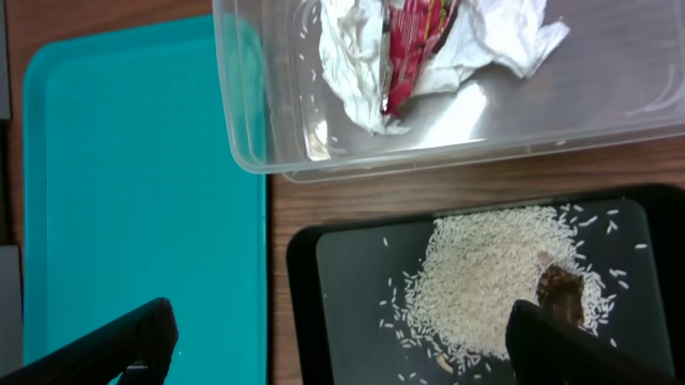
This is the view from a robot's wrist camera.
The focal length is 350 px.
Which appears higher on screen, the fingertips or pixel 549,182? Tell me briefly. Pixel 549,182 is higher in the picture.
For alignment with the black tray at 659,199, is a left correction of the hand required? no
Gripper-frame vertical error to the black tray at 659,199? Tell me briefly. The gripper should go 1.2 inches down.
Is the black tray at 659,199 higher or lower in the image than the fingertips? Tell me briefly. The black tray at 659,199 is higher in the image.
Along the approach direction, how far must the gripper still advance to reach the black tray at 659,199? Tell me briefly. 5.4 inches ahead.
